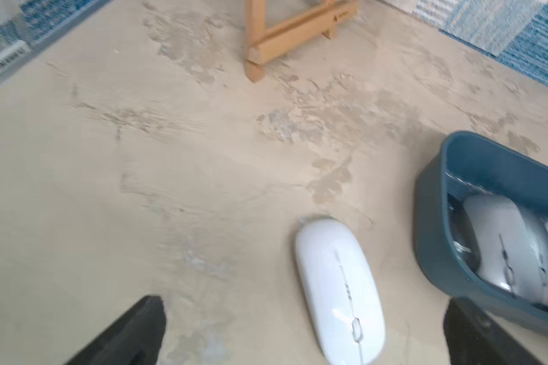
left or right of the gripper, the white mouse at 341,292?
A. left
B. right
B.
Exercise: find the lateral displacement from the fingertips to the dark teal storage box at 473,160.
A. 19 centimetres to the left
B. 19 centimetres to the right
B.
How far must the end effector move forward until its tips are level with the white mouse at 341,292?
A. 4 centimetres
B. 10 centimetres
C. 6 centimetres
B.
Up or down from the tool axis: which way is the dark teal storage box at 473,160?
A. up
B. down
B.
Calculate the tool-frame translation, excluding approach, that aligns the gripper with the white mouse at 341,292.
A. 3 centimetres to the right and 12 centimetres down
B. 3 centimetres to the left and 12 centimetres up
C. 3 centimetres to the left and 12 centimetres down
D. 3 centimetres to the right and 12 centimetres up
A.
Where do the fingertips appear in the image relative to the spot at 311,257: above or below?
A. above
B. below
B.
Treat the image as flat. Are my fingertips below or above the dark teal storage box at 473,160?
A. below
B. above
A.
